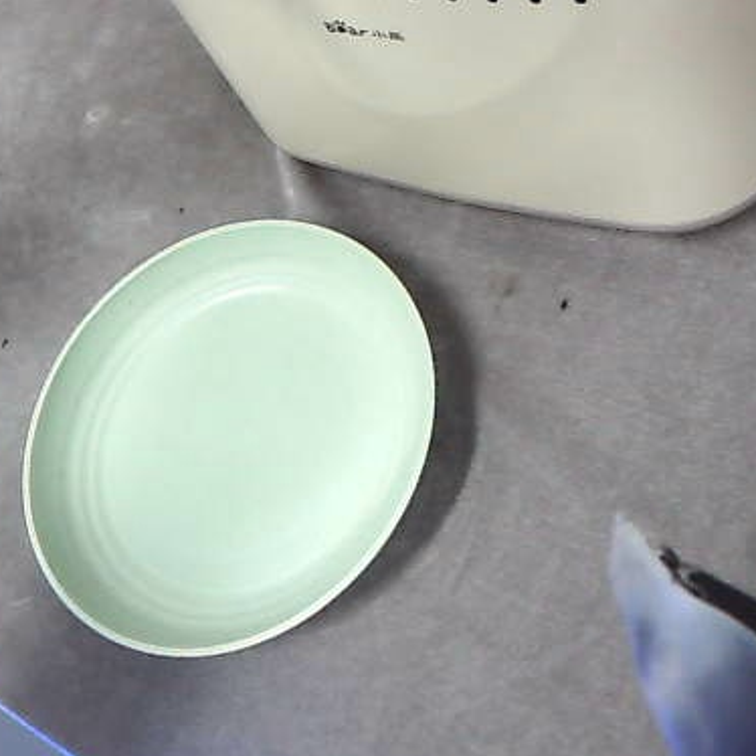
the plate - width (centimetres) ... 20
